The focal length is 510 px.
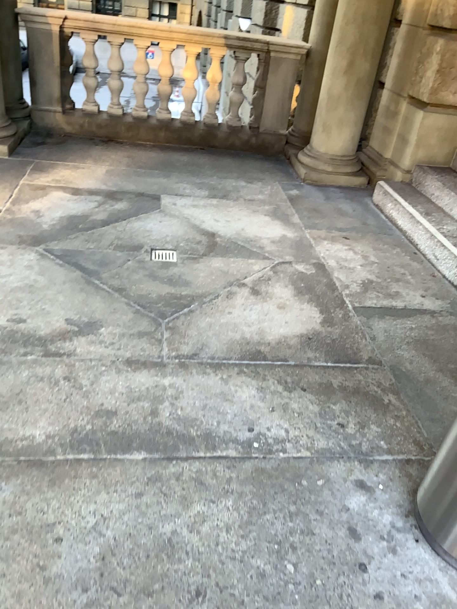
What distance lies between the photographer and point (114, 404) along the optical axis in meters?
1.86

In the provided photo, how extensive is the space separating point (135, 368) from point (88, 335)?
0.96ft

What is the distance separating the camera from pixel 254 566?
1399 mm

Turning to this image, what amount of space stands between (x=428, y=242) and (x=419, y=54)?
5.17 feet

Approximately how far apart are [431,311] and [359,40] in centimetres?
242

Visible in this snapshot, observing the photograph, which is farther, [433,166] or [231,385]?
[433,166]

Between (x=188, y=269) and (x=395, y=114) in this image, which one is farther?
(x=395, y=114)

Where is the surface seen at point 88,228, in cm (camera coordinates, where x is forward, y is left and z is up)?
(312, 86, 43)

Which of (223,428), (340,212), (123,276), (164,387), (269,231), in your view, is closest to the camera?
(223,428)

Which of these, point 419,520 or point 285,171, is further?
point 285,171

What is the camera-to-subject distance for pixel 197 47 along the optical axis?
4.56 meters

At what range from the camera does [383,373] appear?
221 centimetres

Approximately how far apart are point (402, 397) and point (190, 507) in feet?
3.34

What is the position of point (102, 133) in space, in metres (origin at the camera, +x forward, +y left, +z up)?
(4.76, 1.18, 1.55)

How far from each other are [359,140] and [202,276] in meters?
2.60

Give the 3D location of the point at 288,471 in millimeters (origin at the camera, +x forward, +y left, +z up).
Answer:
(1690, -201, -577)

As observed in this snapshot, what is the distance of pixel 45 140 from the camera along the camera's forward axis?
4590 mm

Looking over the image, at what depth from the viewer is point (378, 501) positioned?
163cm

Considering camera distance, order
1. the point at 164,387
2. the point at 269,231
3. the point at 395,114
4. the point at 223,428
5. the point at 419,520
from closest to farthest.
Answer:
the point at 419,520 → the point at 223,428 → the point at 164,387 → the point at 269,231 → the point at 395,114

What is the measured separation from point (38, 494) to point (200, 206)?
8.29ft

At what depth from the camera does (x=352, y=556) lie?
146cm

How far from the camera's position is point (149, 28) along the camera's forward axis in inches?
173

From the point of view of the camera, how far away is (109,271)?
269 centimetres
